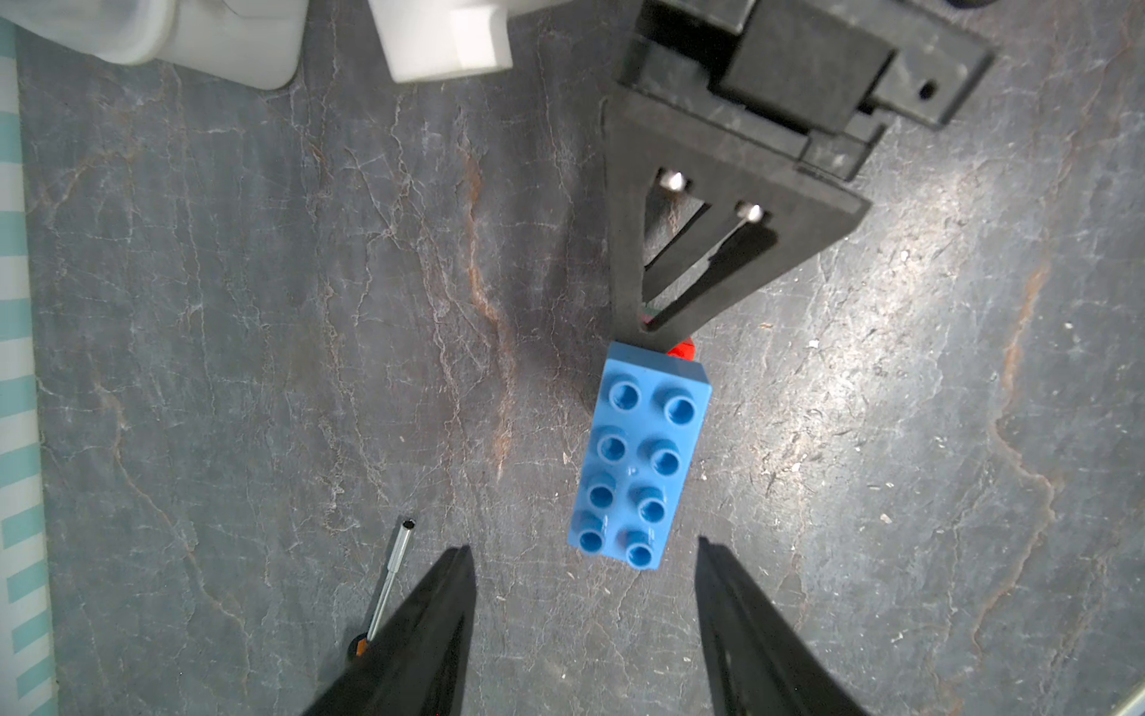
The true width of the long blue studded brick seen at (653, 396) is 3.1 cm.
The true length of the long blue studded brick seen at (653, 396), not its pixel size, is 6.6 cm.
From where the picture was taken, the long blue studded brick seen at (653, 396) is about 12.3 cm away.
